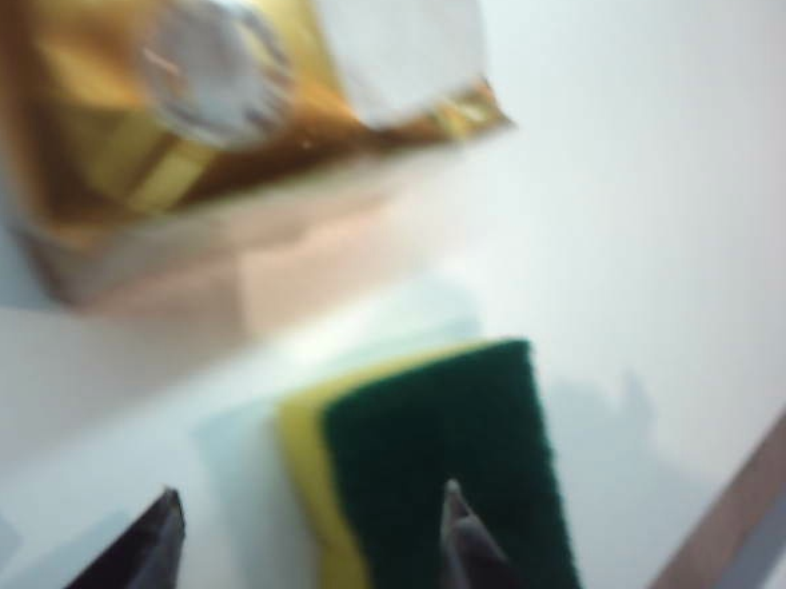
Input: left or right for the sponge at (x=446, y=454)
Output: right
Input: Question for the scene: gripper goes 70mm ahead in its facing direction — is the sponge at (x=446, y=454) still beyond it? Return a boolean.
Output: false
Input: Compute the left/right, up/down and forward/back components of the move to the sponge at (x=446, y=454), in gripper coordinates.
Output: right 28mm, down 33mm, forward 44mm
